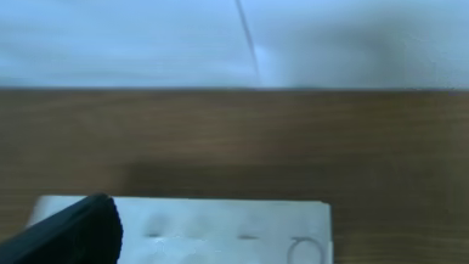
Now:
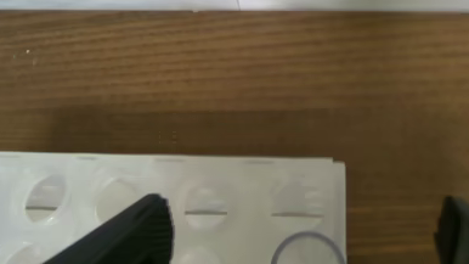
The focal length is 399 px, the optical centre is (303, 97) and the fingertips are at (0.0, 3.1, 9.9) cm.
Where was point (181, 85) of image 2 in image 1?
[220, 146]
